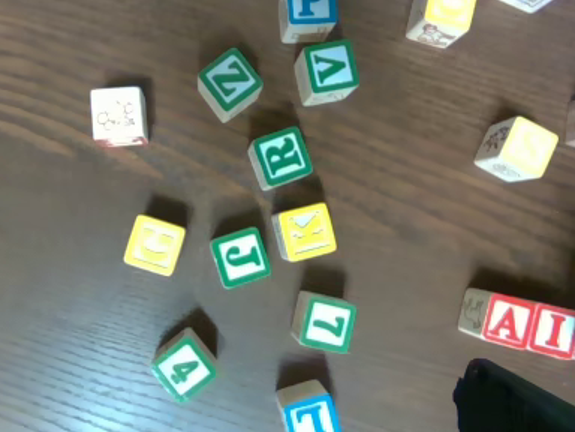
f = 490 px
how far to the wooden block seen at (307, 0) from gripper tips in each direction
Use a full sentence.
Seen from the gripper's frame, the fingertips reach the wooden block seen at (307, 0) by moving 5 cm right, 6 cm up and 25 cm forward.
Do you know how far the fingertips are from the cube seen at (231, 81)? Use a full sentence.
The cube seen at (231, 81) lies roughly 23 cm from the fingertips.
